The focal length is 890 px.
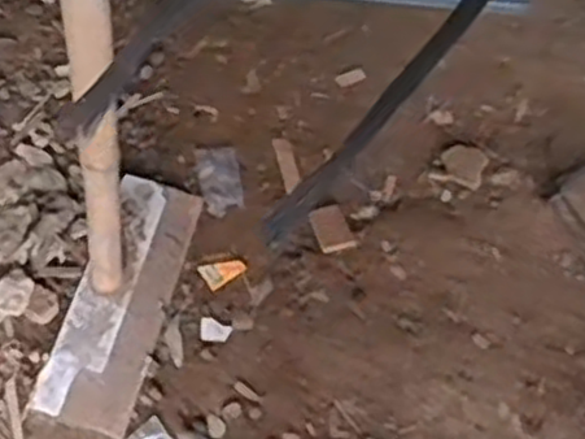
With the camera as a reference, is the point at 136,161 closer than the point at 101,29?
No

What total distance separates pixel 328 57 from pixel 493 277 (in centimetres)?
64.8

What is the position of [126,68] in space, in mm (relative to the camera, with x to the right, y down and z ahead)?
(-396, -360, 2062)

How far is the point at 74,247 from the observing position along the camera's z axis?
1802mm

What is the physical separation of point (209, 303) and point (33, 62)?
746 millimetres

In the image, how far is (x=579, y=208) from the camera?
1.98 m

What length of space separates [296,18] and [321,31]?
0.08 meters

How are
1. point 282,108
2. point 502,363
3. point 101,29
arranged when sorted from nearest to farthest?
point 101,29, point 502,363, point 282,108

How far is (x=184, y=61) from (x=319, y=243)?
583 millimetres

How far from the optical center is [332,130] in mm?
2019

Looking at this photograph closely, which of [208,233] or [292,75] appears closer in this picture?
[208,233]

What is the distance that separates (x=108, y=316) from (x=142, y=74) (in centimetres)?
62.6

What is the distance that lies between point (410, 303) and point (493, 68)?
2.078 ft

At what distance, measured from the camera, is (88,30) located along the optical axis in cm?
105.7

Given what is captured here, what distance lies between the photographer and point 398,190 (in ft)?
6.44

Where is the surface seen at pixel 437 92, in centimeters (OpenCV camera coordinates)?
(33.1, -29.4, 207.2)

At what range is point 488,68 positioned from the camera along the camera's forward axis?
2.11 m

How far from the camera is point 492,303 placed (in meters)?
1.88

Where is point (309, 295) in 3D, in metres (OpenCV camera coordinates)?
(0.030, 0.150, 1.835)

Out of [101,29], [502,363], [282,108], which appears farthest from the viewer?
[282,108]

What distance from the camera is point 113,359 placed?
171.8 centimetres

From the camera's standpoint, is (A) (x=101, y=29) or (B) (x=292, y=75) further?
(B) (x=292, y=75)

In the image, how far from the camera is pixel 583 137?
2.08 metres
